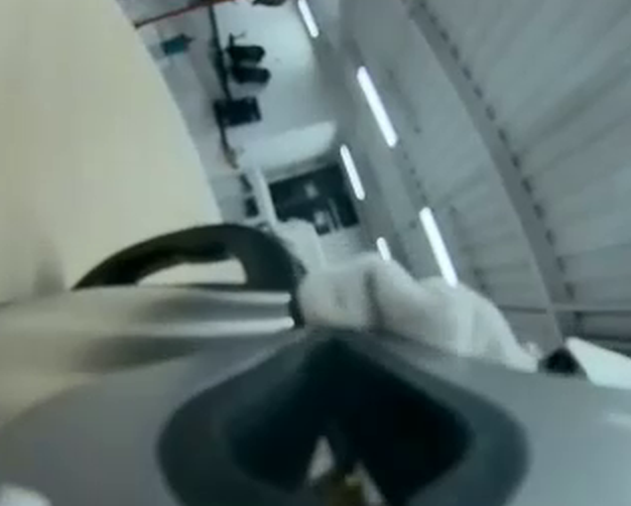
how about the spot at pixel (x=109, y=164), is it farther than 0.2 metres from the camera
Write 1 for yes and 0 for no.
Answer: 1
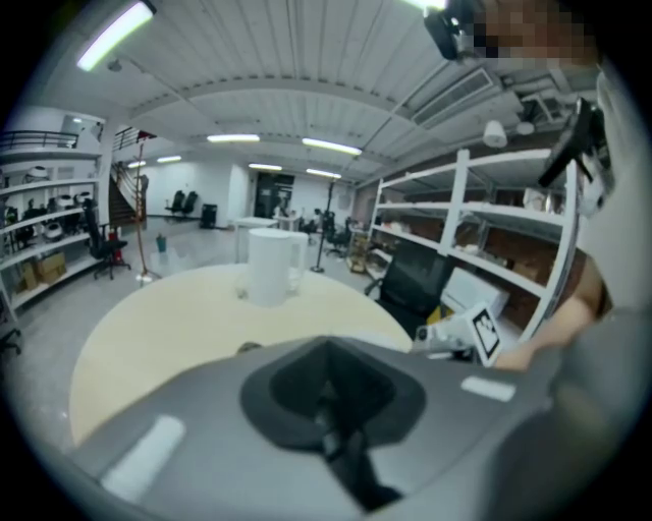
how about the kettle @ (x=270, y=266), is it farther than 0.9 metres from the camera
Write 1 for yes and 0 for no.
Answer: 0
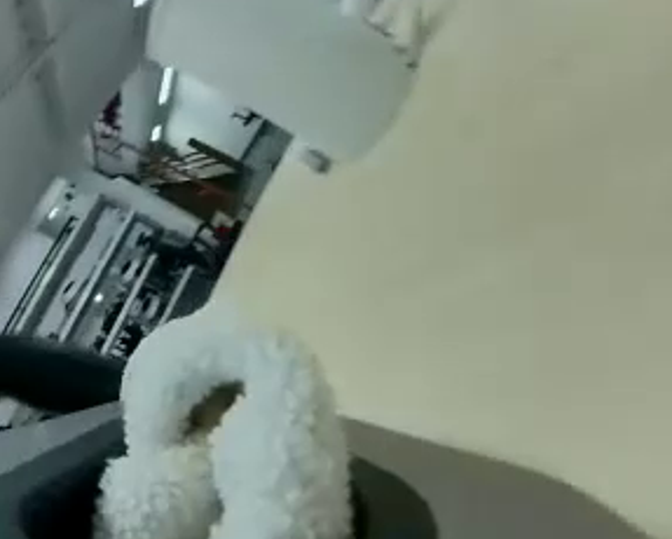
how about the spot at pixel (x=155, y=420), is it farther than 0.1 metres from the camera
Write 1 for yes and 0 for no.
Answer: 0
